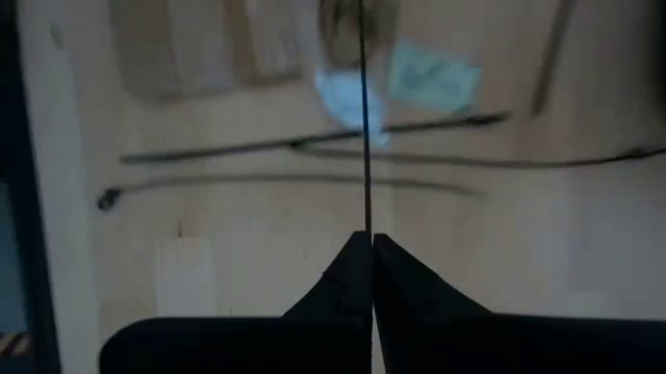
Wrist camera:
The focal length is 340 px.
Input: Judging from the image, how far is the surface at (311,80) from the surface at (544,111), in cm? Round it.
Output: approx. 17 cm
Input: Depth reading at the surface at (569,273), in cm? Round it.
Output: approx. 25 cm
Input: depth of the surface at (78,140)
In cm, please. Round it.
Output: approx. 23 cm
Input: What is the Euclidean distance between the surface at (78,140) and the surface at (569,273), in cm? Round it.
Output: approx. 37 cm
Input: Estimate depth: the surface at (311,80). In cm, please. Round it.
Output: approx. 23 cm
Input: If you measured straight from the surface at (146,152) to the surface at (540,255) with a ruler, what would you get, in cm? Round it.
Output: approx. 30 cm
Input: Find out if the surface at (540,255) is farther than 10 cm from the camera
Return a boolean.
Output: true
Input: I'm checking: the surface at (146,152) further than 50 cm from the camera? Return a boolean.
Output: false
